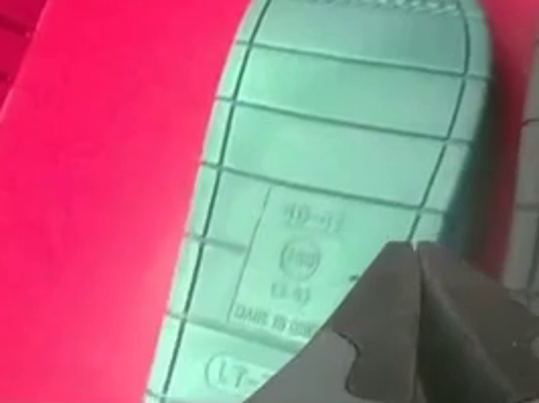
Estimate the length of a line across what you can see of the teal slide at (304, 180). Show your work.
True size ≈ 9.8 cm
Edge pixels: (201, 156), (471, 220)
Apparent size = √((471 - 201)² + (220 - 156)²) = 277 px
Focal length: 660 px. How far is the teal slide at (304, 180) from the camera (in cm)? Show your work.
Depth = focal length × true size / apparent size = 660 × 9.8 / 277 = 23.4 cm
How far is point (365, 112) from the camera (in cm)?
23.0
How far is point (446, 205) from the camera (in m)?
0.210
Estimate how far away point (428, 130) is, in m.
0.221
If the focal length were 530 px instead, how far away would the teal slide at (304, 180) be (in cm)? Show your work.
Depth = focal length × true size / apparent size = 530 × 9.8 / 277 = 18.8 cm
